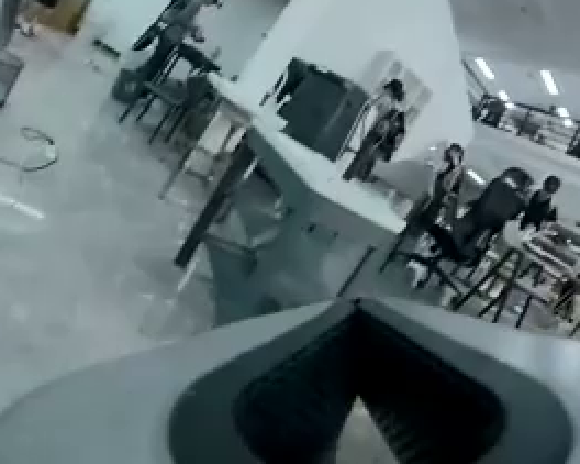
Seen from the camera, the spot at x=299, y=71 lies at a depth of 2.65m.
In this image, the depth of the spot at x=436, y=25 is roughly 3.55m.
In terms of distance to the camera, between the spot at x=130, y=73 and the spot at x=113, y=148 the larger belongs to the spot at x=130, y=73.
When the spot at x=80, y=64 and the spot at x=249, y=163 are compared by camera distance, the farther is the spot at x=80, y=64.
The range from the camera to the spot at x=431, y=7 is 3.37m.
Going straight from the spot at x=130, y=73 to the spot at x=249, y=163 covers 2.44m.
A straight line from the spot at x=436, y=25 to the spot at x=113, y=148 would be 4.09m long.
